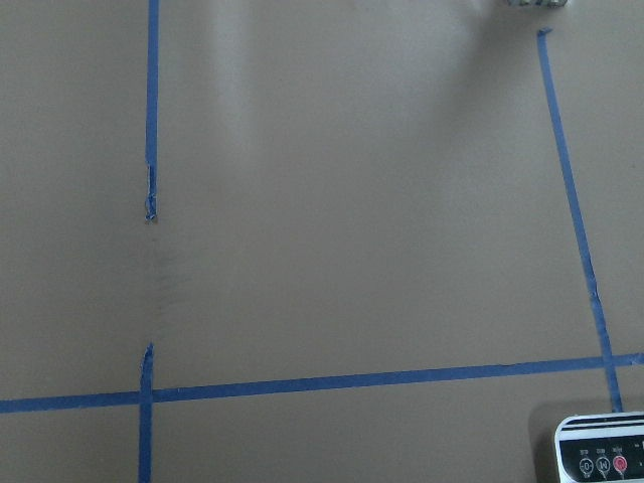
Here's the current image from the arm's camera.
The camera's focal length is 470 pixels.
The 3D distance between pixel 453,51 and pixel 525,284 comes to 247 mm.
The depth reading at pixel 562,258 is 440 mm.
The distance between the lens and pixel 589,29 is 507 mm.
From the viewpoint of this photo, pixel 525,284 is 431 mm away.
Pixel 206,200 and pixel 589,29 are 448 mm apart.
